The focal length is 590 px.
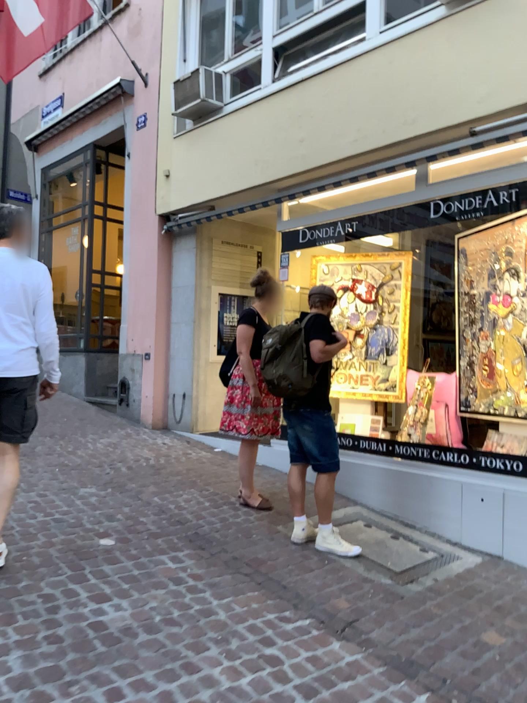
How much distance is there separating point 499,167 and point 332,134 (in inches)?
53.0

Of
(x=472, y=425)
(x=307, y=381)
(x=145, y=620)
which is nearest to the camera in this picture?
(x=145, y=620)

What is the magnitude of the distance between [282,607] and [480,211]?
291 cm

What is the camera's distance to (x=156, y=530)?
3.62 meters

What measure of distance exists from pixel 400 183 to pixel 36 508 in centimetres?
344

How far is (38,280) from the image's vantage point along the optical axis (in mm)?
3105

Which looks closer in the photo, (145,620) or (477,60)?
(145,620)

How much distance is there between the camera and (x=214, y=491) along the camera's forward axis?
14.7ft

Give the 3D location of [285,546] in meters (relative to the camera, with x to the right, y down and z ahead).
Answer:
(0.14, 1.26, 3.64)

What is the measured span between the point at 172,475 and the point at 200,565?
1.60 m

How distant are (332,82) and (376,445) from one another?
292 cm

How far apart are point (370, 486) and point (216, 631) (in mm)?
2234

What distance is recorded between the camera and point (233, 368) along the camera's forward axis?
4.38 meters

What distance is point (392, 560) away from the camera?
359cm

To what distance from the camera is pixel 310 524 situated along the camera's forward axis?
151 inches

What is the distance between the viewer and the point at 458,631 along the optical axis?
2.85 m

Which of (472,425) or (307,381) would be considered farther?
(472,425)

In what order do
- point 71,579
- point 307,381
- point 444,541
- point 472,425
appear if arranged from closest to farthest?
point 71,579, point 307,381, point 444,541, point 472,425

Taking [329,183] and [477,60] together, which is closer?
[477,60]

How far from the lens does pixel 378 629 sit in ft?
9.21

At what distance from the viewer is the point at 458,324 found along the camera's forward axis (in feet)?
15.5

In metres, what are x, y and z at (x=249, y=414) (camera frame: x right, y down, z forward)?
(-0.09, 0.51, 4.25)

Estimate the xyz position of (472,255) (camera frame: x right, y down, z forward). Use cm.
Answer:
(165, -70, 461)
